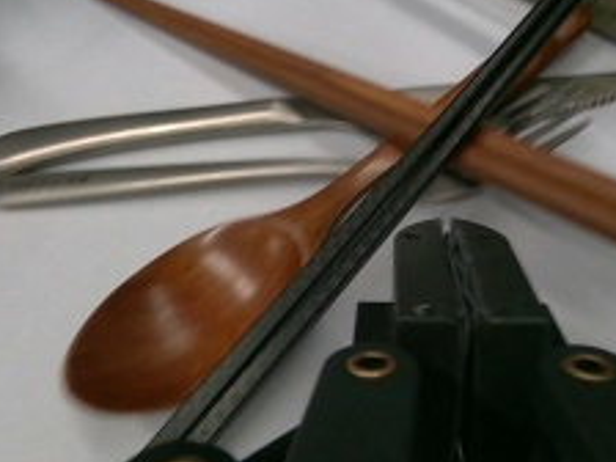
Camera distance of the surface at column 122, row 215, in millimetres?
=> roughly 197 mm
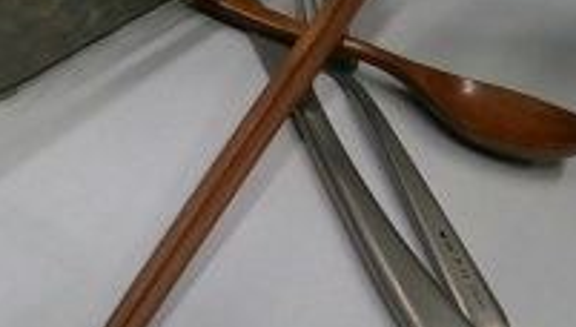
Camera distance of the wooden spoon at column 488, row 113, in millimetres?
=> roughly 238 mm
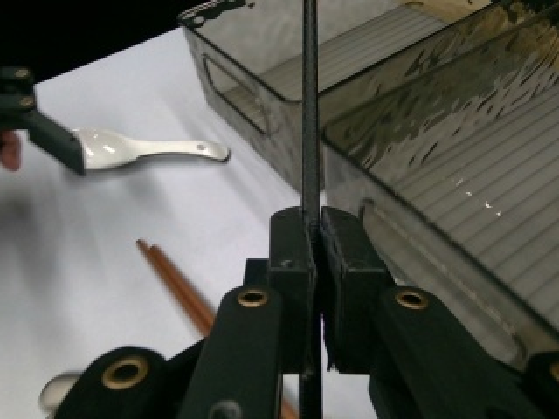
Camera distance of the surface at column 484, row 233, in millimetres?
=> roughly 222 mm
